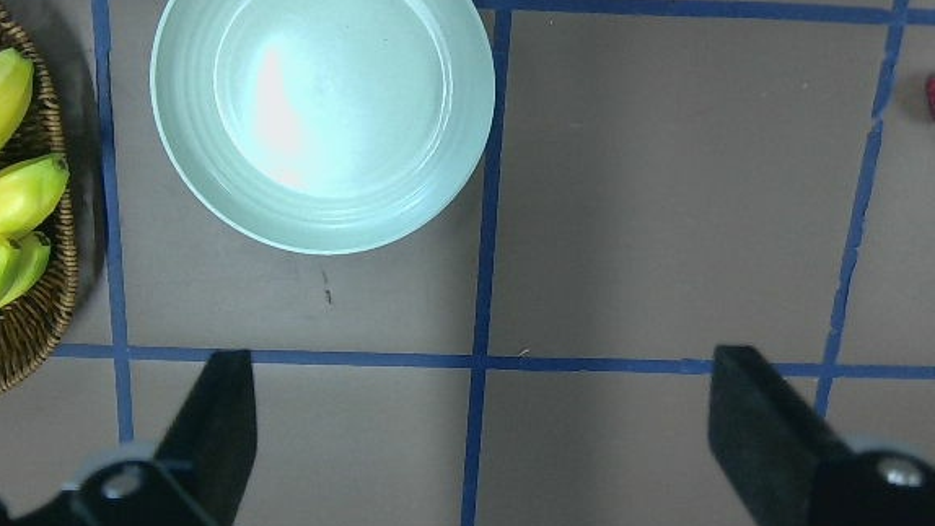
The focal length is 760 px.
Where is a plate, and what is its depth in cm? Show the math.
Location: (321, 69)
Endpoints: (150, 83), (494, 83)
Apparent size = 494 - 150 = 344 px
True size ≈ 19.7 cm
Distance from the camera = focal length · true size / apparent size = 760 · 19.7 / 344 = 43.5 cm
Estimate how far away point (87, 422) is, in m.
0.52
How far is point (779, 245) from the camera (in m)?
0.49
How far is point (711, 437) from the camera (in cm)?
14.5
